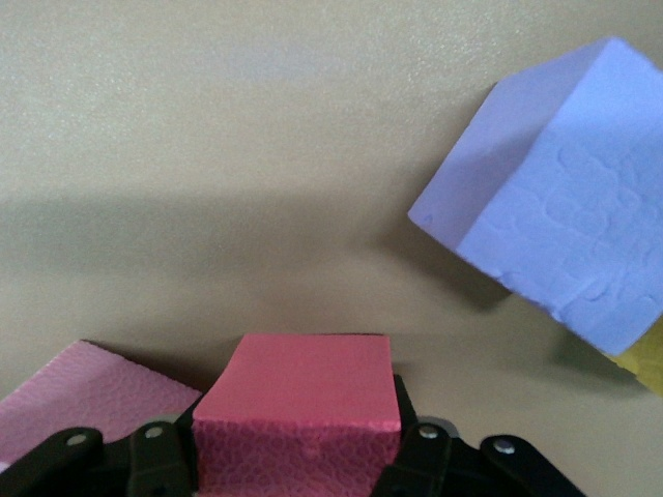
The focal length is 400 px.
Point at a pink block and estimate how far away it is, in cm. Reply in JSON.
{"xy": [297, 418], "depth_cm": 11.3}
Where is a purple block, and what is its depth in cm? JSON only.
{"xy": [544, 196], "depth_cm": 9.6}
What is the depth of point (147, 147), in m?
0.148
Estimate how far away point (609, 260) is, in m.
0.102
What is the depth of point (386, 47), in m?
0.141
